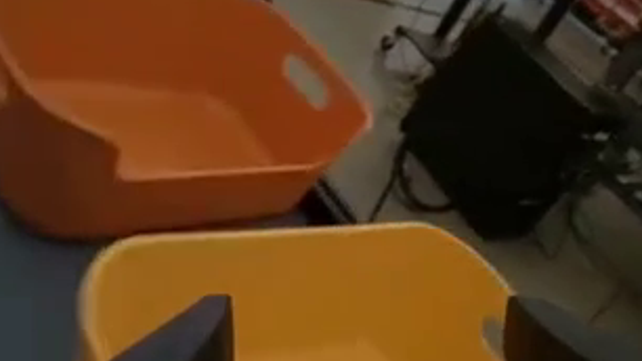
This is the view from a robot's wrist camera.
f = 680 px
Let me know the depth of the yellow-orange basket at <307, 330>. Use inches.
12.8 inches
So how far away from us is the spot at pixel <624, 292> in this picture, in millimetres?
2517 millimetres
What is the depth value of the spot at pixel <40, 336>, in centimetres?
27.5 centimetres
